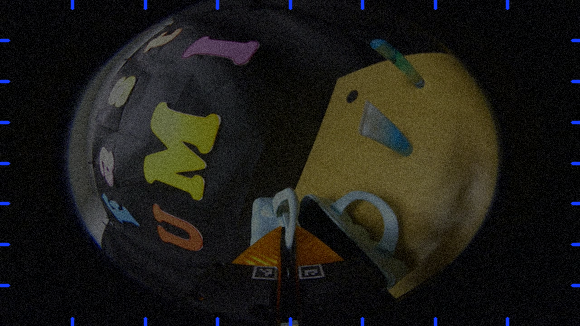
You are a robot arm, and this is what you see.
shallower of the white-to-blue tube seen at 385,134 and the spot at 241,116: The white-to-blue tube seen at 385,134
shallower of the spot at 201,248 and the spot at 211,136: The spot at 211,136
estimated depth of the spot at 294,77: 0.426 m
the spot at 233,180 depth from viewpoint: 0.472 m
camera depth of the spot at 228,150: 0.447 m
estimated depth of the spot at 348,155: 0.358 m
